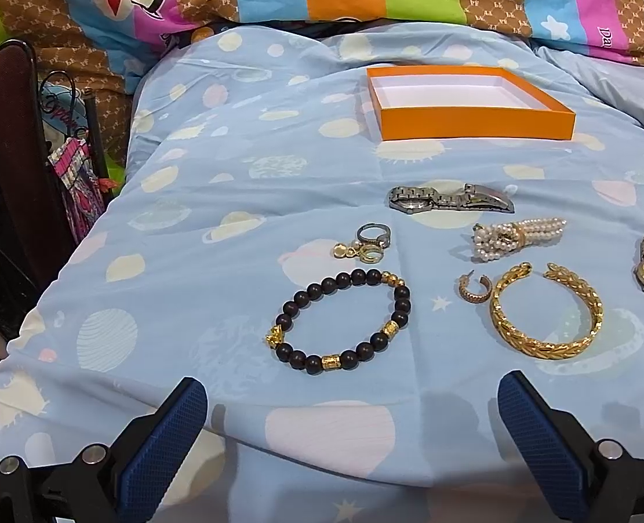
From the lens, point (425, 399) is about 132 millimeters away.
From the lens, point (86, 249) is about 273 millimeters away.
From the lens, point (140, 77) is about 607 millimeters away.
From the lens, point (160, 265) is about 231 millimeters away.
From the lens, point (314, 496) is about 111 millimeters away.
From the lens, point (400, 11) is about 503 millimeters away.
